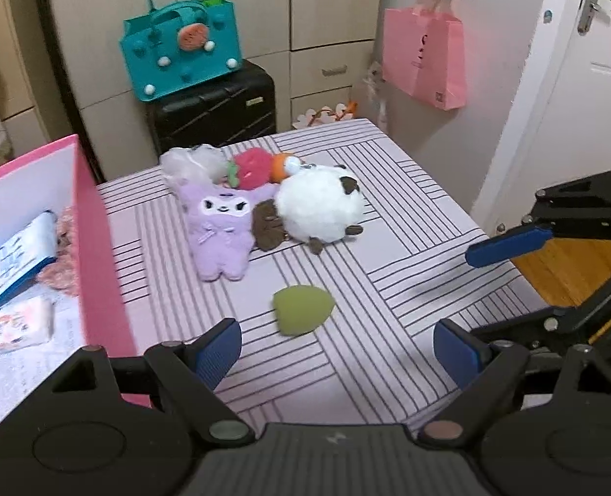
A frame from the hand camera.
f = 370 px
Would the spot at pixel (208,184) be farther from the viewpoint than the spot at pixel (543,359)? Yes.
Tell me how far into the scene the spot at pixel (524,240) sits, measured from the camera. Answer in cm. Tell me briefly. 20.0 centimetres from the camera.
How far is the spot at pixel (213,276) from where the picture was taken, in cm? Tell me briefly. 32.5 centimetres or so.
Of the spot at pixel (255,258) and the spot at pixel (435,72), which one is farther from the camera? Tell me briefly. The spot at pixel (435,72), by depth.
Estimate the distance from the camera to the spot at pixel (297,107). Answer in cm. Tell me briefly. Maybe 126.7 centimetres.
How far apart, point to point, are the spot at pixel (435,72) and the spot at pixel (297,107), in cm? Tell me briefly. Around 54.7 centimetres.
